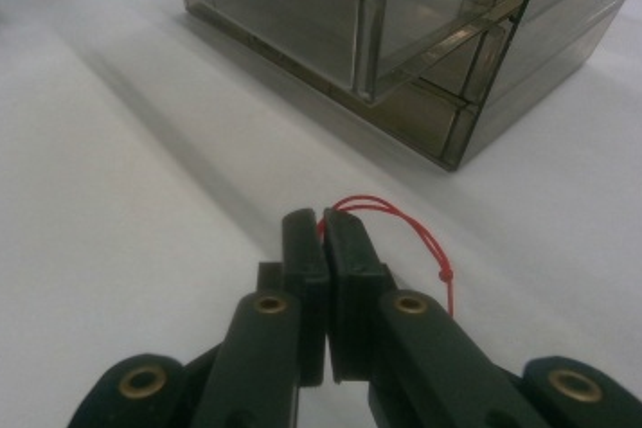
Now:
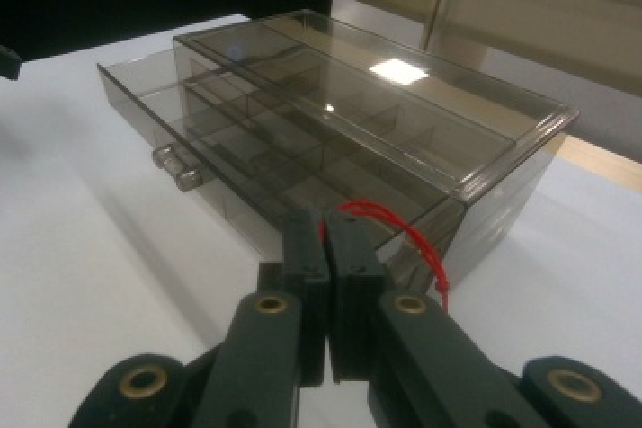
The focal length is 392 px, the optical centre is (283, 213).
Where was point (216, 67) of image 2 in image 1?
out of view
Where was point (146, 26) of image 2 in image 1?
out of view
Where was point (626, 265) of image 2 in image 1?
out of view
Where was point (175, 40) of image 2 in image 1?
out of view
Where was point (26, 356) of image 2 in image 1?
[1, 213]
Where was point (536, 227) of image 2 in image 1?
[628, 53]
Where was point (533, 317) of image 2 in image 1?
[627, 149]
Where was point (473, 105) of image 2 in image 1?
out of view
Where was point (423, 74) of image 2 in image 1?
out of view
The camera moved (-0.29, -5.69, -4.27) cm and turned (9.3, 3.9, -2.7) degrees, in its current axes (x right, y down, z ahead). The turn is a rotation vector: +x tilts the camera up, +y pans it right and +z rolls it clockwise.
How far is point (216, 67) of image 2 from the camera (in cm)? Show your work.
In image 1: out of view, so can't triangulate
Estimated depth ≈ 25.8 cm
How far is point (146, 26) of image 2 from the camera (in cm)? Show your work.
In image 1: out of view, so can't triangulate
Estimated depth ≈ 68.6 cm
